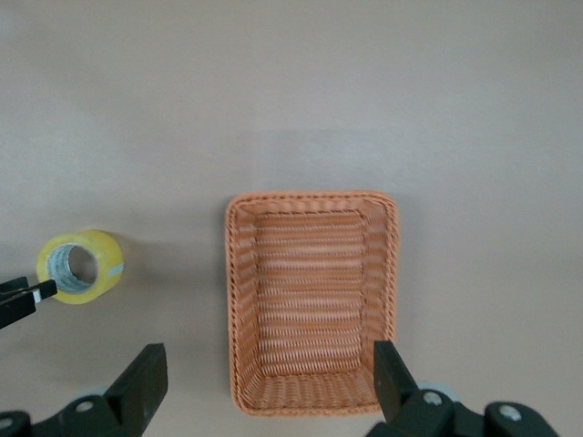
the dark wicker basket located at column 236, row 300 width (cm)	24.3
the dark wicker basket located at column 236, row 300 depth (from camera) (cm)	51.4
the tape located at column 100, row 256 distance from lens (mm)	519
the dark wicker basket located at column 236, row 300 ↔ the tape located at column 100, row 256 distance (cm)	21.3
